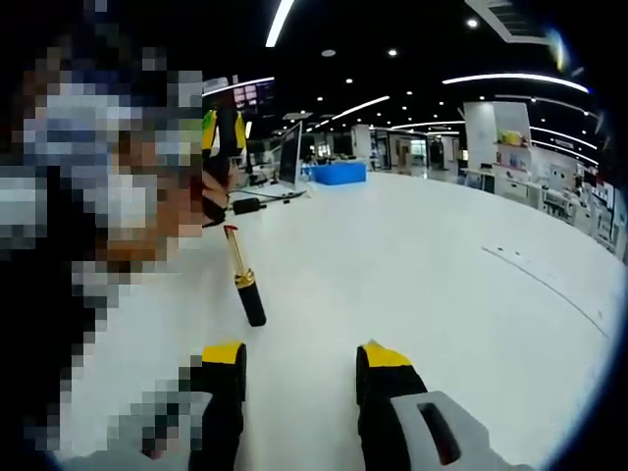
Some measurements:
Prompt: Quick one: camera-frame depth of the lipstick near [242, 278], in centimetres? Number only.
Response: 15.1

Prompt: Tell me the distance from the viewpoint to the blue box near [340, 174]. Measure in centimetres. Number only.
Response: 86.6

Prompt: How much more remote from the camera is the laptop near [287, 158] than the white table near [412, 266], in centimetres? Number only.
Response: 57.4

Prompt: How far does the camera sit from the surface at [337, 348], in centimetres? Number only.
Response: 14.0

